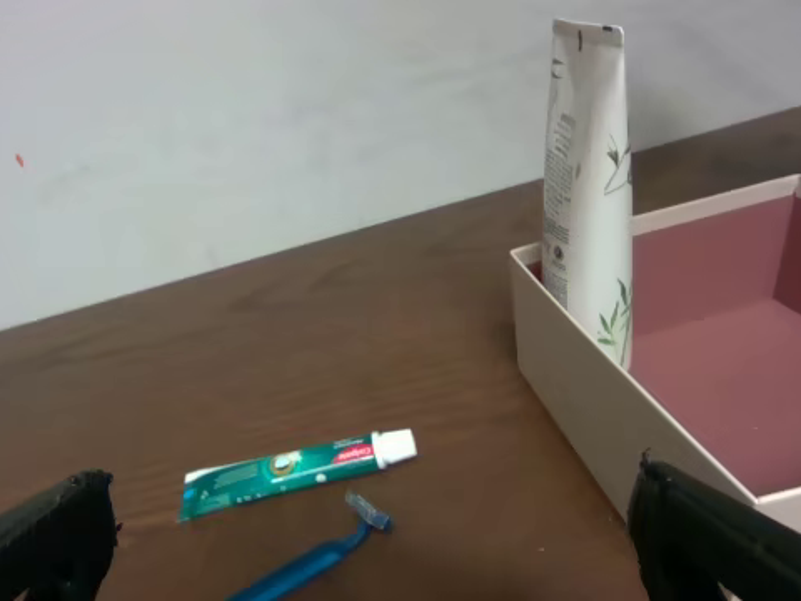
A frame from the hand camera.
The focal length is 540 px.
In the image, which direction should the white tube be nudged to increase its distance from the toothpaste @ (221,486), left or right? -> Right.
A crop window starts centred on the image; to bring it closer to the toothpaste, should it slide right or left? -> Left.
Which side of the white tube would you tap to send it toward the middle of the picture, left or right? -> Right.
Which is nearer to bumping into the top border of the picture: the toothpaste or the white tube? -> The white tube.
